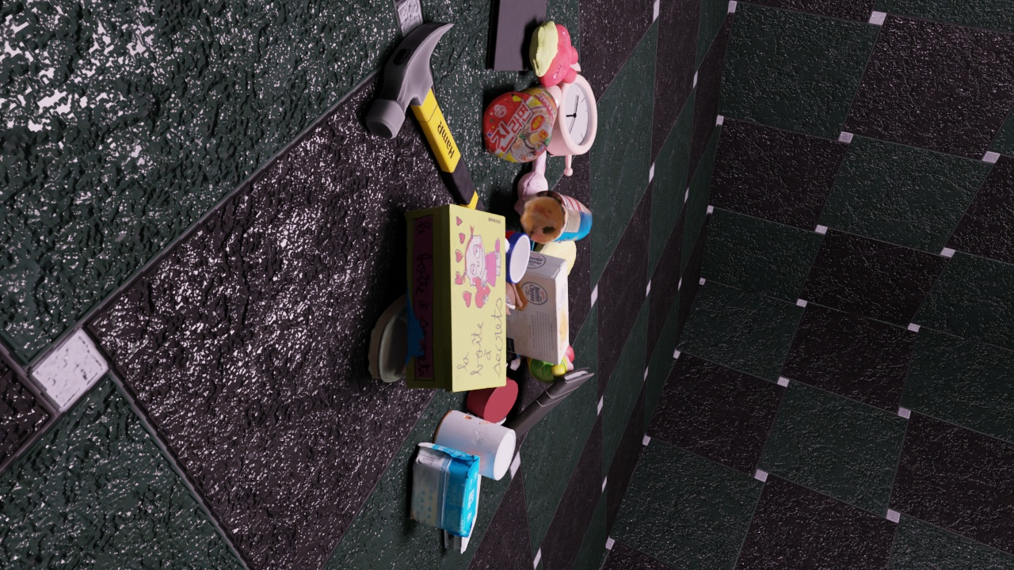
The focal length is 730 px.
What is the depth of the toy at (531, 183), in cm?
119.5
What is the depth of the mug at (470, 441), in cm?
113.0
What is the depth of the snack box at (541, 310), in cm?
125.2
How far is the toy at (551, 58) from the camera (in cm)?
109.4
